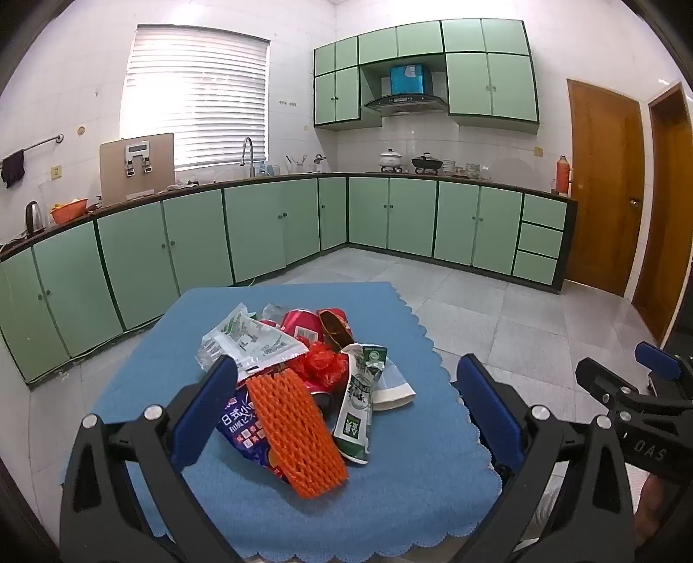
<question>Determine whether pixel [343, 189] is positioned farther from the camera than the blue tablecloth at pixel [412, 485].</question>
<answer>yes</answer>
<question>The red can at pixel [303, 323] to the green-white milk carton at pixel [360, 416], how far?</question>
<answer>about 0.151 m</answer>
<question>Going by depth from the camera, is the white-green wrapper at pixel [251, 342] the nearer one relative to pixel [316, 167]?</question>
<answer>yes</answer>
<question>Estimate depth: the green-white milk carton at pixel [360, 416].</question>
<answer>about 0.268 m</answer>
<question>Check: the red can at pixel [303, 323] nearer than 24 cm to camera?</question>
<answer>no</answer>
